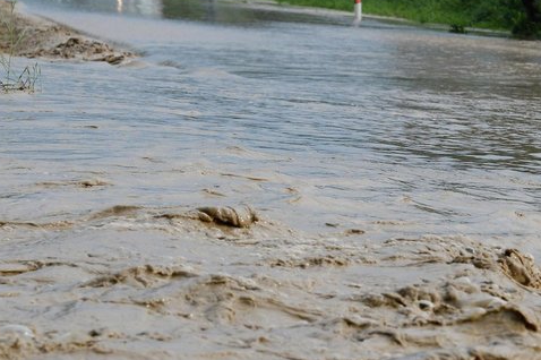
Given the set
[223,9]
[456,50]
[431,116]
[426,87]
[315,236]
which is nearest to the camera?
[315,236]

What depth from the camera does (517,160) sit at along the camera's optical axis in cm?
873

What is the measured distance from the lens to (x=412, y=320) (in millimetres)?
4289

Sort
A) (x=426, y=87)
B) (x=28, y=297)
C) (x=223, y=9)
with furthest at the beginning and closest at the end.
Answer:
(x=223, y=9) → (x=426, y=87) → (x=28, y=297)

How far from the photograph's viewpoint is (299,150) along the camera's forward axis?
8574mm

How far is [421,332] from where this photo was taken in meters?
4.16

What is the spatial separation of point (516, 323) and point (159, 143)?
443 cm

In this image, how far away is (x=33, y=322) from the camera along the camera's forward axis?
413 cm

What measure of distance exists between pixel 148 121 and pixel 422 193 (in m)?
3.01

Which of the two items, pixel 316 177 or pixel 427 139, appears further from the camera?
pixel 427 139

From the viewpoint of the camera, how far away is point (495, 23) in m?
33.1

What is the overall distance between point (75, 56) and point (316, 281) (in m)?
11.0

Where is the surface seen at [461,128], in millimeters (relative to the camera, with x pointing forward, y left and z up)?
(10517, -1304, 351)

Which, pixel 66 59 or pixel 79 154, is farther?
pixel 66 59

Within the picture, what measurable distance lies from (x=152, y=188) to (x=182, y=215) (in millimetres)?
906

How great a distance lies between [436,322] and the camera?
429 cm

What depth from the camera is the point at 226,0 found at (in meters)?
37.0

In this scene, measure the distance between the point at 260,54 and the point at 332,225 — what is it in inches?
468

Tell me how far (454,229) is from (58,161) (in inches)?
91.7

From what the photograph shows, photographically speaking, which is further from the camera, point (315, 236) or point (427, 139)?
point (427, 139)

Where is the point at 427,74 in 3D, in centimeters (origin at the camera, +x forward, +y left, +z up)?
(1629, -166, 112)

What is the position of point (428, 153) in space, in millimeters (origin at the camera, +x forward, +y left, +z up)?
(8832, -905, 152)

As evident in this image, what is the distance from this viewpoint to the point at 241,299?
4.45 metres
